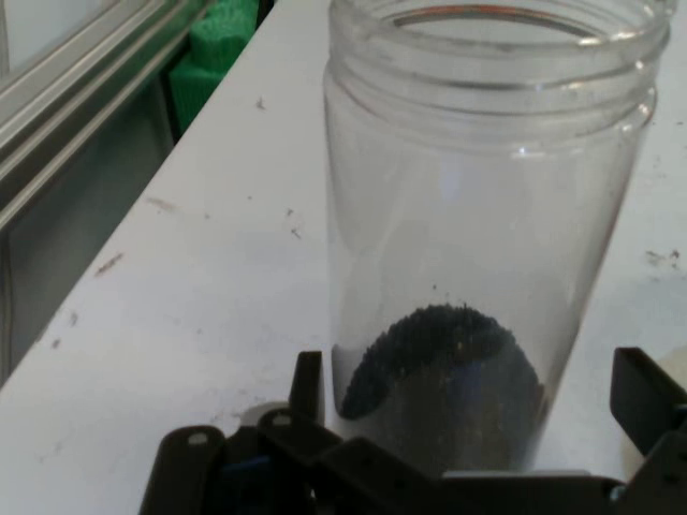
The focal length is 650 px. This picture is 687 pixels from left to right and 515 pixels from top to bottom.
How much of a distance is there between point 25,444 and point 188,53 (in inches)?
23.26

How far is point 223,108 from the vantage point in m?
0.475

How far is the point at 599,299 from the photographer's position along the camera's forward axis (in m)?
0.315

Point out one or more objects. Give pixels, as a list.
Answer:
- jar wall [472,268]

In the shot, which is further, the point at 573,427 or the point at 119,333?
the point at 119,333

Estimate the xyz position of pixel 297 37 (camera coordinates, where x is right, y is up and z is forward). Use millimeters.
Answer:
(-40, 195, 574)

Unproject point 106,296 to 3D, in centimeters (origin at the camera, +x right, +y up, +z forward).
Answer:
(-11.8, -1.9, 32.6)

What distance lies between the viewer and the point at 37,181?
1.674 ft

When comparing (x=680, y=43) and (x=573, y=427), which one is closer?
(x=573, y=427)

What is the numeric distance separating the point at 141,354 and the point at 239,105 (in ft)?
0.791

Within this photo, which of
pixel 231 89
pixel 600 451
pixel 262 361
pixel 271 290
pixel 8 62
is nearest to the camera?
pixel 600 451

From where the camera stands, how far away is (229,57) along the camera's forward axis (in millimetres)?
731

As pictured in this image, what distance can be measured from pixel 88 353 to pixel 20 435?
0.149 feet

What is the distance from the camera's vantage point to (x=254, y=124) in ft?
1.496

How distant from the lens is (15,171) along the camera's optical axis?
1.575 ft

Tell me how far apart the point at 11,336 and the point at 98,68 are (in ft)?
0.868

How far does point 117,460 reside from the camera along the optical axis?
25.3 centimetres

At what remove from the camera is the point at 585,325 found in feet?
0.991
